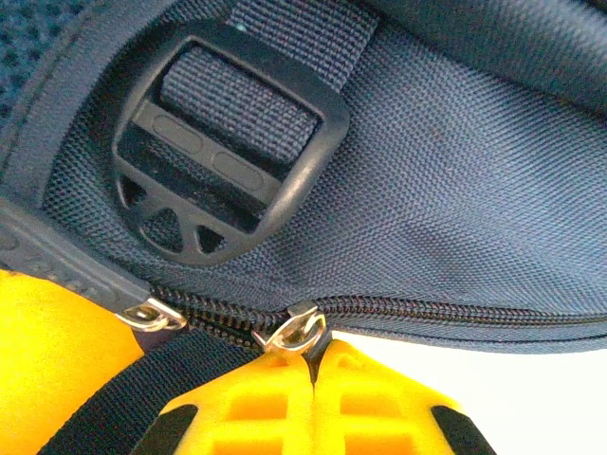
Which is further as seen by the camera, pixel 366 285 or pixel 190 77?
pixel 366 285

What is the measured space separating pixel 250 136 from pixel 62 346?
3.30 inches

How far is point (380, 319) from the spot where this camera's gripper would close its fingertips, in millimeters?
21

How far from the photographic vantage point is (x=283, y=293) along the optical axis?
0.085 metres

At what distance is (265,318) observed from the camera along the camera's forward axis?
0.086m

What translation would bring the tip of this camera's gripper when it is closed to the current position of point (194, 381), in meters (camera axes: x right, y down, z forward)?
(-0.032, 0.006, 0.007)

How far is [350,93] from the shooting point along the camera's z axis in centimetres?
7.1

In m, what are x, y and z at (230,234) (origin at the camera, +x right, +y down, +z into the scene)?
(-0.014, 0.001, 0.070)

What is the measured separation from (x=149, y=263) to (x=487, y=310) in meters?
0.084

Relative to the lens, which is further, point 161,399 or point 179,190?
point 161,399

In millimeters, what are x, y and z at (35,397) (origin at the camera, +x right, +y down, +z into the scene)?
(-72, 45, 98)

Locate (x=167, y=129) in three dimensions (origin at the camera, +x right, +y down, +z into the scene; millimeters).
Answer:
(-24, -17, 64)

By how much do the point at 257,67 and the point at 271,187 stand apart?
0.80 inches

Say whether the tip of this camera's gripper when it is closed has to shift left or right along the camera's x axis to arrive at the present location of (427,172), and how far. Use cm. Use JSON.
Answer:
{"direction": "right", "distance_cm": 2.3}

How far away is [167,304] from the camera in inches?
3.30

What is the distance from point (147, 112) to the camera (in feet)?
0.209

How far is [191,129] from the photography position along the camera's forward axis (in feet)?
0.209

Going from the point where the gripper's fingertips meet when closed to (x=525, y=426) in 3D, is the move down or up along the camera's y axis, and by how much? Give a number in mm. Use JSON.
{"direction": "down", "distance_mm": 57}

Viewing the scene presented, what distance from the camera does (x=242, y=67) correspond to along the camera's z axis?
0.063 meters

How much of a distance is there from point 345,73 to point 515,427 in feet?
0.589

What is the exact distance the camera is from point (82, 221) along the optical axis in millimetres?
74

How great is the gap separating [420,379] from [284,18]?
143mm

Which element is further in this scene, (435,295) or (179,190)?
(435,295)

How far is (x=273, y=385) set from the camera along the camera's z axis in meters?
0.071

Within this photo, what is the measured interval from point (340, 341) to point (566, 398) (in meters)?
0.159
